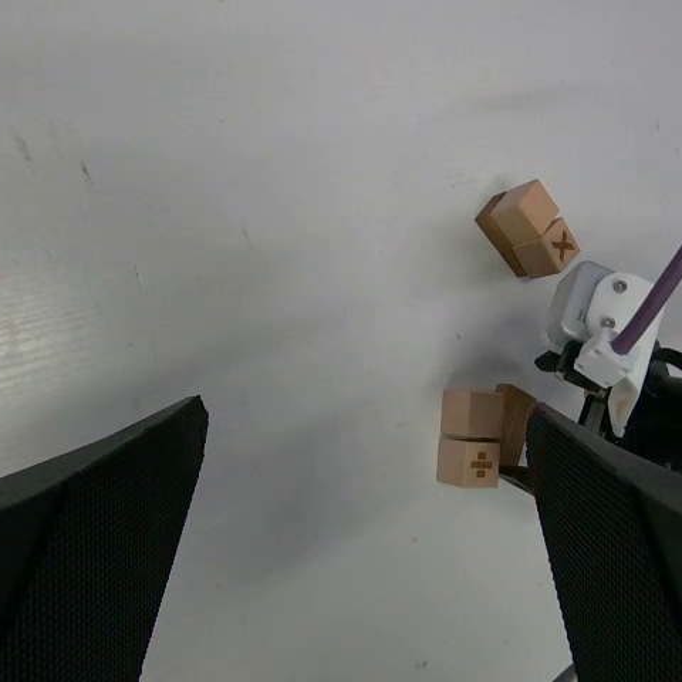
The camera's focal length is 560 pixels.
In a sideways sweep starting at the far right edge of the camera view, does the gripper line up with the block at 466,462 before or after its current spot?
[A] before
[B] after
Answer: A
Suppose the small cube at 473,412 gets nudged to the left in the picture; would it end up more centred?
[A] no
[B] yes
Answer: B
